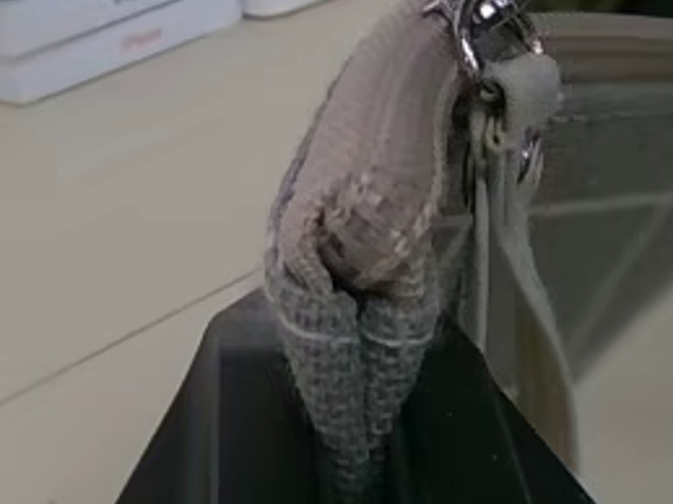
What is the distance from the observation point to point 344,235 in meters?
0.07

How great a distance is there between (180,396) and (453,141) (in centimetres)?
2.8

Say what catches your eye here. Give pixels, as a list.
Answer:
- grid pouch [617,162]

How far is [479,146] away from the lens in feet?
0.27

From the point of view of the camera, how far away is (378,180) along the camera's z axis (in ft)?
0.23

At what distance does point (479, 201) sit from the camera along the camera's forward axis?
0.09 m

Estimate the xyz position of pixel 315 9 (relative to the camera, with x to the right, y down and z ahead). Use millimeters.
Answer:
(-14, -155, 655)

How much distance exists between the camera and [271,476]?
63 mm

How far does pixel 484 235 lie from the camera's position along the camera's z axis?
0.290ft

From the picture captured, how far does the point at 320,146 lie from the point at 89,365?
0.801 feet

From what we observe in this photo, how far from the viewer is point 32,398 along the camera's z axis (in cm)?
29.0

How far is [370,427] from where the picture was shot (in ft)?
0.23

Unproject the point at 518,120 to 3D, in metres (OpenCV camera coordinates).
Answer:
(0.015, -0.011, 0.085)
